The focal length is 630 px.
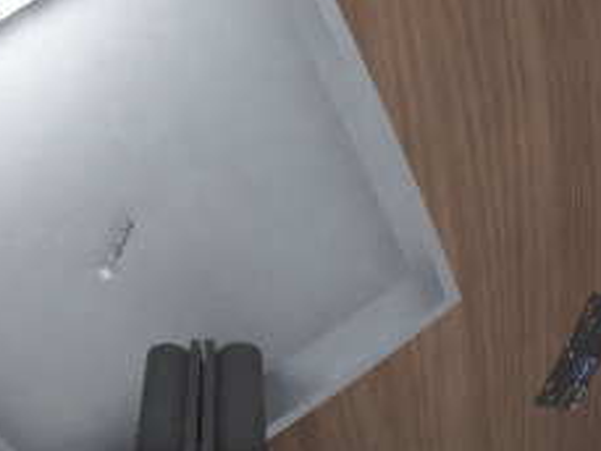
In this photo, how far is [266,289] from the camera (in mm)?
278

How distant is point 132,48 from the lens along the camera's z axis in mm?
220

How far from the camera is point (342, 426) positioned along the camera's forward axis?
1.087 feet

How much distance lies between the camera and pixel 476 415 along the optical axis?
37.8cm

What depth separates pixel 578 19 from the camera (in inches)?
12.16
